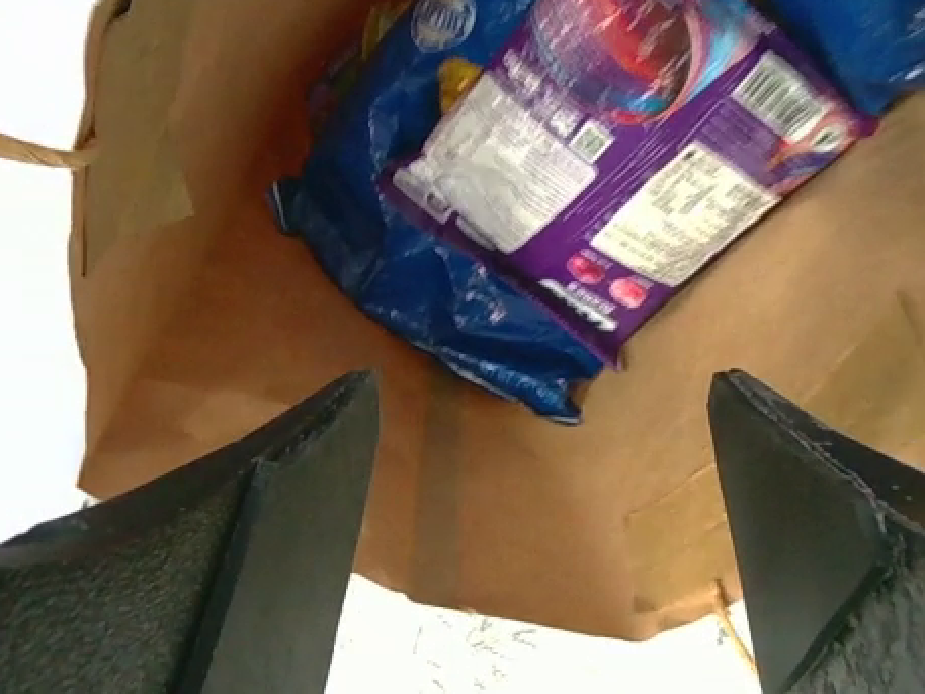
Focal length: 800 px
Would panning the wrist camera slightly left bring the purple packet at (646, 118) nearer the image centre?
no
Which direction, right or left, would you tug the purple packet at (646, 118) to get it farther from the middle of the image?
right
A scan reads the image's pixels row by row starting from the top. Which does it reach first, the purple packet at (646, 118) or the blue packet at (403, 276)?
the purple packet
